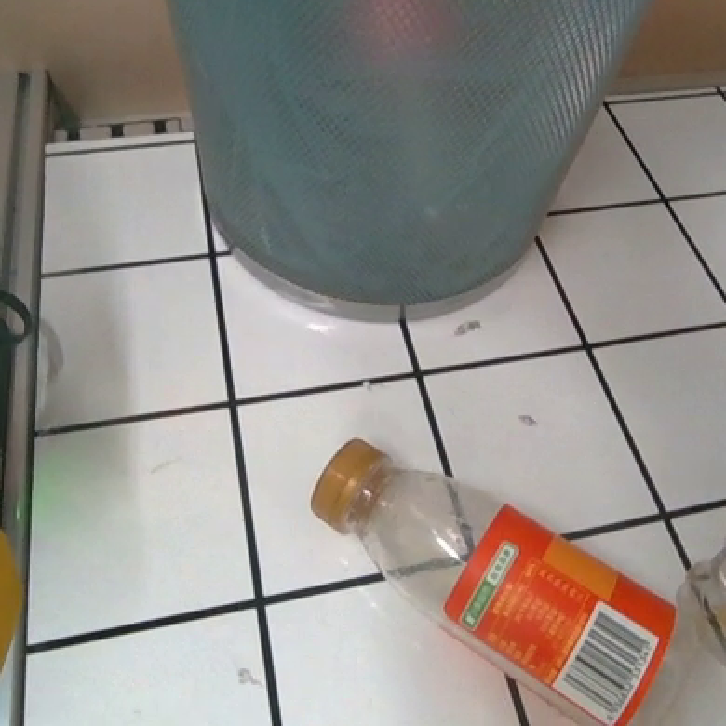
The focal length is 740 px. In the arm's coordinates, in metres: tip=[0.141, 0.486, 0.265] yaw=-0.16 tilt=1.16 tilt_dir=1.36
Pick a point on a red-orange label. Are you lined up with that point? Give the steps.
Red-orange label: pixel (550, 607)
Going straight down, the gripper lands: below the image
Gap right in the image ≈ 0.087 m
Gap up in the image ≈ 0.051 m
Image right, in the arm's axes = (cos(yaw), sin(yaw)) = (cos(-0.16), sin(-0.16)) = (0.987, -0.159)
Image up, in the arm's axes = (-sin(yaw), cos(yaw)) = (0.159, 0.987)
Move = gap right × image right + gap up × image up = 0.087 × (0.987, -0.159) + 0.051 × (0.159, 0.987) = (0.094, 0.037) m
Target = tip + move = (0.141, 0.486) + (0.094, 0.037) = (0.235, 0.523) m
Length of the move = √(0.094² + 0.037²) = 0.101 m
Lined up (within 0.02 m)? 0.101 ≥ 0.02, so no
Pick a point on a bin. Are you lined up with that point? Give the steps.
Bin: pixel (404, 25)
Going straight down, the gripper lands: below the image
Gap right in the image ≈ 0.019 m
Gap up in the image ≈ 0.195 m
Image right, in the arm's axes = (cos(yaw), sin(yaw)) = (cos(-0.16), sin(-0.16)) = (0.987, -0.159)
Image up, in the arm's axes = (-sin(yaw), cos(yaw)) = (0.159, 0.987)
Move = gap right × image right + gap up × image up = 0.019 × (0.987, -0.159) + 0.195 × (0.159, 0.987) = (0.050, 0.189) m
Target = tip + move = (0.141, 0.486) + (0.050, 0.189) = (0.191, 0.675) m
Length of the move = √(0.050² + 0.189²) = 0.196 m
Lined up (within 0.02 m)? 0.196 ≥ 0.02, so no
